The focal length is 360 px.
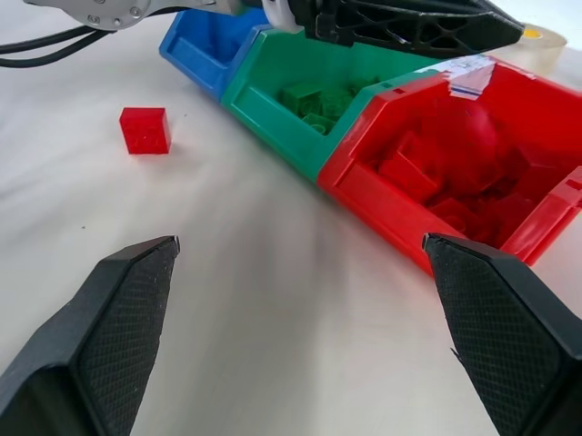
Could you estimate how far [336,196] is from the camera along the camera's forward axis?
0.233m

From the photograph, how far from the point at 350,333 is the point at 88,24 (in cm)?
22.4

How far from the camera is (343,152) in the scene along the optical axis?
0.747 feet

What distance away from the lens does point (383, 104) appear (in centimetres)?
21.8

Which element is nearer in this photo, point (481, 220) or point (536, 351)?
point (536, 351)

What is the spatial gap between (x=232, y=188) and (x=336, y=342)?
137 millimetres

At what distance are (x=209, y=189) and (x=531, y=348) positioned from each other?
23.4cm

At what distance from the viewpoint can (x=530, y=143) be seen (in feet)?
0.879

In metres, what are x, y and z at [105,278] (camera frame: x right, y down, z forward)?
(-0.035, 0.012, 0.070)

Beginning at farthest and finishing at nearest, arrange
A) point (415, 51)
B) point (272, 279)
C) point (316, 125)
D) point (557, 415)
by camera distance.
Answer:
point (316, 125) > point (272, 279) > point (415, 51) > point (557, 415)

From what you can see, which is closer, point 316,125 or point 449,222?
point 449,222

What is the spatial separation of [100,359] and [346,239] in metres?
0.193

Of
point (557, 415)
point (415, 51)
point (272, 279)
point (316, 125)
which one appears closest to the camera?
point (557, 415)

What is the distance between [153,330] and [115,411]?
0.065 ft

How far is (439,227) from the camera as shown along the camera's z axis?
0.657 feet

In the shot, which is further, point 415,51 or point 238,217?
point 238,217

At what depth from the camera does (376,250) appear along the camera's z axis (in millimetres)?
234

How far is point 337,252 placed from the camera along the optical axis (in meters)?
0.230

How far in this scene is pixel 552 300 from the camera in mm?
65

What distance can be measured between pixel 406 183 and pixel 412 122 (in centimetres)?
5.5

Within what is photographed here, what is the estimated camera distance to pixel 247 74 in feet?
0.924

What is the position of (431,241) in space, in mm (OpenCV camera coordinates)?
(41, 7, 100)

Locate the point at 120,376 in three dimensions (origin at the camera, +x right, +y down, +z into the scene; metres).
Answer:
(-0.031, 0.030, 0.066)
